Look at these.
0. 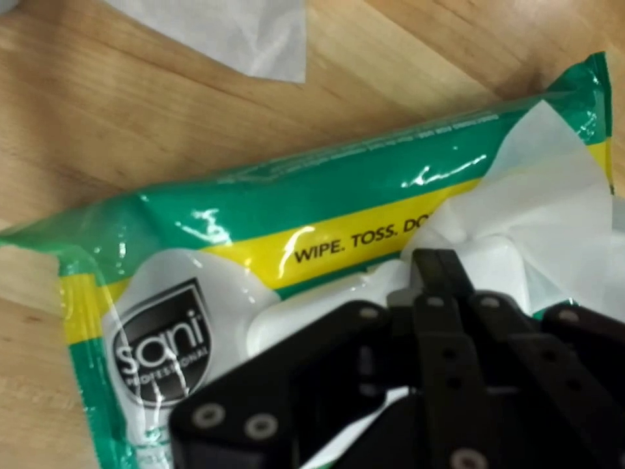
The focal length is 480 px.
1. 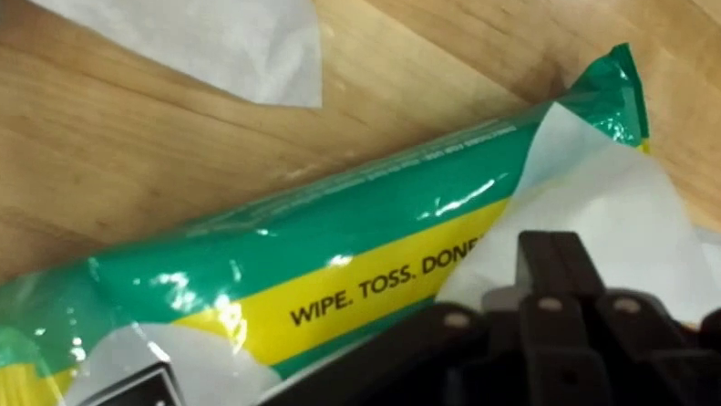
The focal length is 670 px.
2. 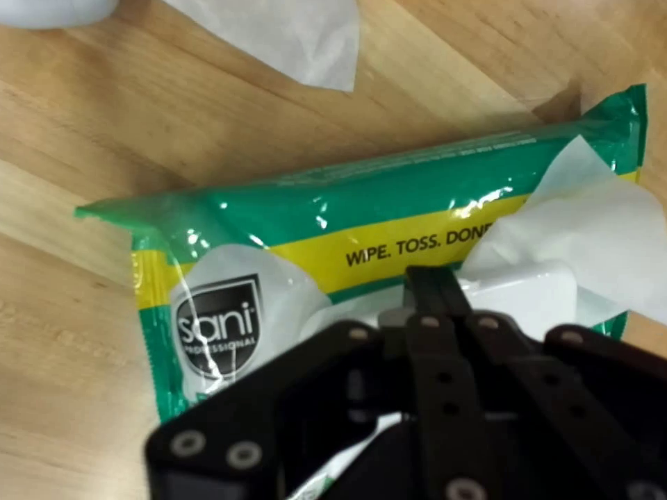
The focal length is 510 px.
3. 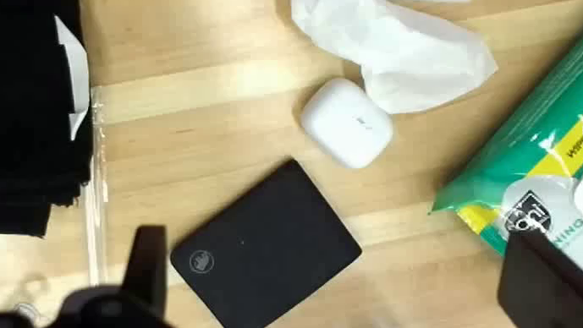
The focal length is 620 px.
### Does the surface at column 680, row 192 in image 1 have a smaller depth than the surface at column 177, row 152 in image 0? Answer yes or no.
No.

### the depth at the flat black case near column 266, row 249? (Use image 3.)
Approximately 0.455 metres.

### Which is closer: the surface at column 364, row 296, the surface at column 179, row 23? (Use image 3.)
The surface at column 179, row 23.

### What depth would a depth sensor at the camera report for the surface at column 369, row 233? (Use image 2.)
Approximately 0.182 metres.

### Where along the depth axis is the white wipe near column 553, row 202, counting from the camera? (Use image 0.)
Approximately 0.171 metres.

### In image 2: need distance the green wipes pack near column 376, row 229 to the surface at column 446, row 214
Approximately 0.028 metres.

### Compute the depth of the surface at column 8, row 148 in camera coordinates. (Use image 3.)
Approximately 0.397 metres.

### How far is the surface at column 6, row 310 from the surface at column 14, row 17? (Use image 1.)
Approximately 0.083 metres.

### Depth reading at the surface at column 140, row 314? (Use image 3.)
Approximately 0.110 metres.

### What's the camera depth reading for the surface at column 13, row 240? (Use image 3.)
Approximately 0.428 metres.

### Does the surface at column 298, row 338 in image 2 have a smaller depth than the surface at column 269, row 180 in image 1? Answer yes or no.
Yes.

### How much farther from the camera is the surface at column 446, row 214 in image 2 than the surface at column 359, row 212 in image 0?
0.026 metres.

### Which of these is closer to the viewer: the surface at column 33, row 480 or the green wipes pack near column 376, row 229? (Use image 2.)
The green wipes pack near column 376, row 229.

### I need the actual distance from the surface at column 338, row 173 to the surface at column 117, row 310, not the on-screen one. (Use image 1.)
Approximately 0.076 metres.

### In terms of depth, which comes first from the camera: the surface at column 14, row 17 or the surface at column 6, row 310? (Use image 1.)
The surface at column 6, row 310.

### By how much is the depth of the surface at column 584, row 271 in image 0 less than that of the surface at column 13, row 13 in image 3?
0.207 metres.

